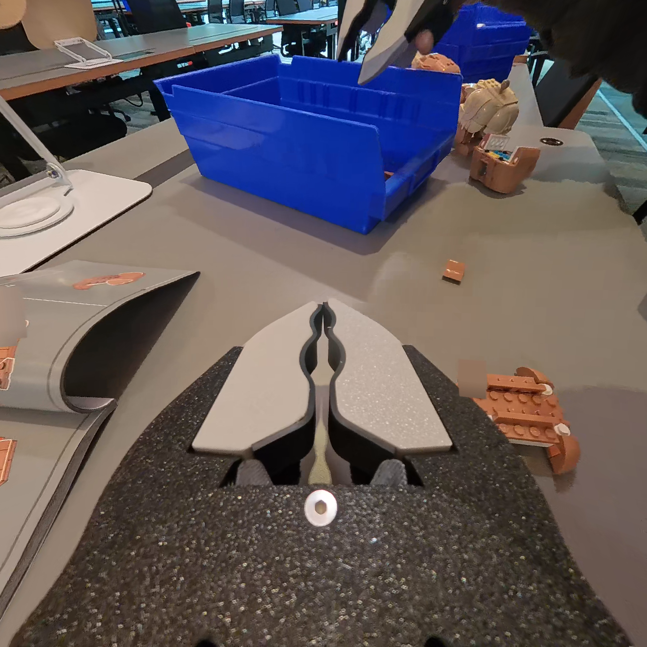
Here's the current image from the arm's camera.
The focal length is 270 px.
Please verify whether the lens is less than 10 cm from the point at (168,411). Yes.
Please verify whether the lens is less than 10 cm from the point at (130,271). No.
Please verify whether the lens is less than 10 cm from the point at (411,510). Yes.
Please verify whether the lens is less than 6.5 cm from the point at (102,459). No.
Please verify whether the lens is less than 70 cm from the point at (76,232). Yes.
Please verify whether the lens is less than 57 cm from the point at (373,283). Yes.
